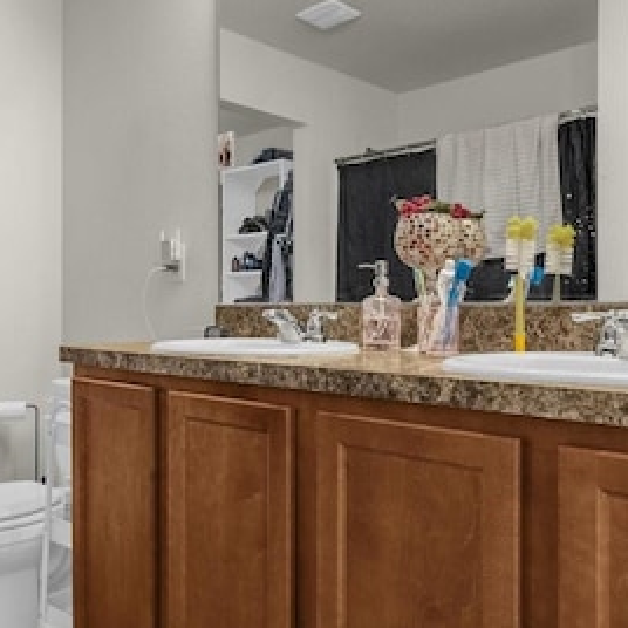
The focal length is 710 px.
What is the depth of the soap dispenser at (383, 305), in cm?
170.2
